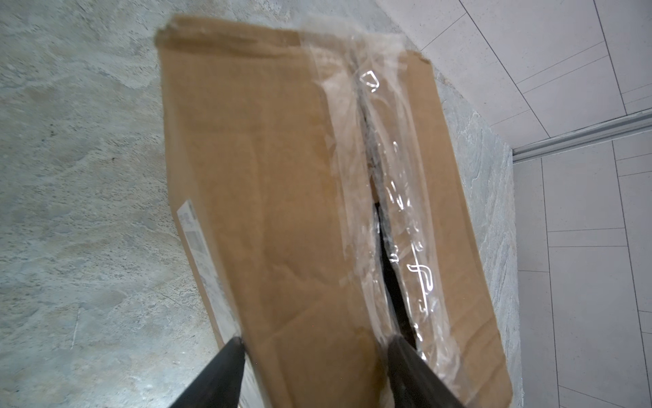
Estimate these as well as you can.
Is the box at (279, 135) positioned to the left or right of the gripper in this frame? left
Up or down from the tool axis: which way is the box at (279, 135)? up
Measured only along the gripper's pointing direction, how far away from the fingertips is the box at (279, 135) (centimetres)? ~2.2 cm
